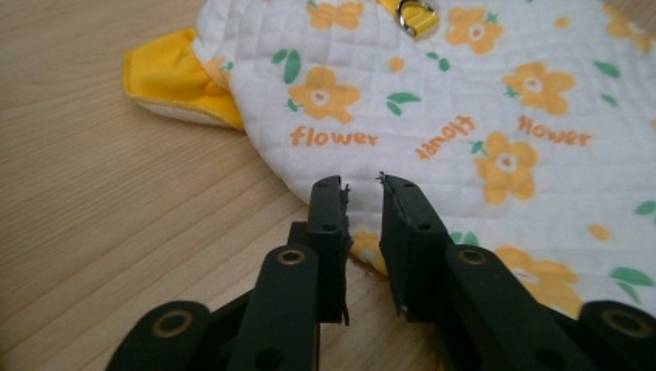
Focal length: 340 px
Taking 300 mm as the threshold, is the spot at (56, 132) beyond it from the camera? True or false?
false

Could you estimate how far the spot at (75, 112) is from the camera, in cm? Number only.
15.1

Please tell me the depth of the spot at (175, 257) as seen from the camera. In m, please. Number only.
0.122

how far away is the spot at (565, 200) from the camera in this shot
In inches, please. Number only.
4.9

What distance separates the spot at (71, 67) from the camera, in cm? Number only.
16.4

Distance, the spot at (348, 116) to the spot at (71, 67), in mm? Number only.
141

